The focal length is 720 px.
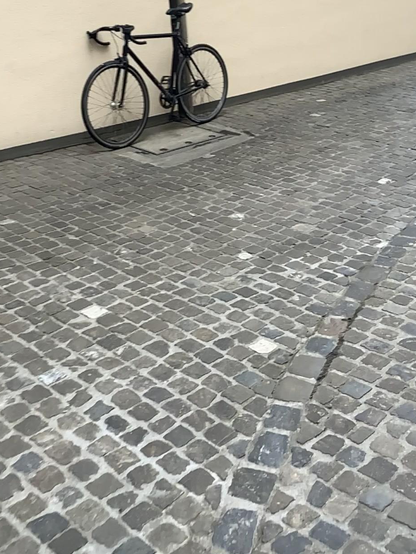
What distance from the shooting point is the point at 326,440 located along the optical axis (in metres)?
2.36

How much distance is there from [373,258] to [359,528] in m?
1.87

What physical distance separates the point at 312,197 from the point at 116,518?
285 cm

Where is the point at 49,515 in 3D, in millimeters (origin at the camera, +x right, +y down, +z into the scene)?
(-456, 683, 2108)

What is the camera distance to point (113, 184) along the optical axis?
4.81 metres

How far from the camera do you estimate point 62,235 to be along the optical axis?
13.1ft

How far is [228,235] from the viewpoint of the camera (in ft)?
13.1

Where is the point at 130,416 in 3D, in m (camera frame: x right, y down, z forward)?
(-0.27, 0.48, 2.51)

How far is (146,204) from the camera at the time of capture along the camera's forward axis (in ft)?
14.6

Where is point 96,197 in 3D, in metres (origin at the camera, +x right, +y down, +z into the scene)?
(-0.71, -0.51, 4.58)

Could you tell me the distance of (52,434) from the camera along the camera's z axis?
2.44 metres

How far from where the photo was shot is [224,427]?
2454 millimetres

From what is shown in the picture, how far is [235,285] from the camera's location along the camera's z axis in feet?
11.2

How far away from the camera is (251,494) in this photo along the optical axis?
2.17 metres

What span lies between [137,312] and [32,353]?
0.50 meters
